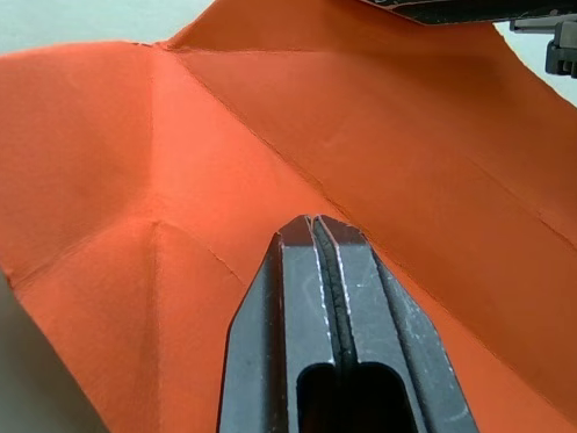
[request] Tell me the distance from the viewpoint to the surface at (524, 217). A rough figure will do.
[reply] 13 centimetres
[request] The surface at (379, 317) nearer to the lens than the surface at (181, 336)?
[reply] yes
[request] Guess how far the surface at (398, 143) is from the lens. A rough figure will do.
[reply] 13 centimetres
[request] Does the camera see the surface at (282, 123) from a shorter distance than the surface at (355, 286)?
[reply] no
